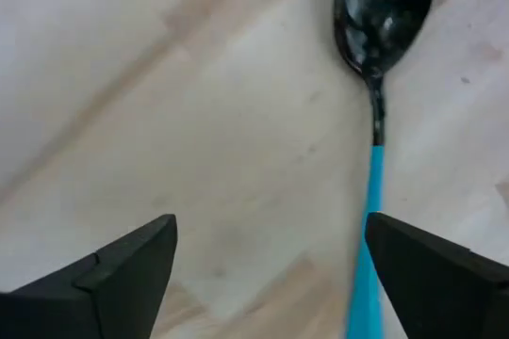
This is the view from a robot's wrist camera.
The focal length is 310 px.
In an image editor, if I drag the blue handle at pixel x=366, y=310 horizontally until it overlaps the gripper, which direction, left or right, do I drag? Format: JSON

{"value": "left"}

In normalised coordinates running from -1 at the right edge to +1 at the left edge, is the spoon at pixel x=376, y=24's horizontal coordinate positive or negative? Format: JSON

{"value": "negative"}

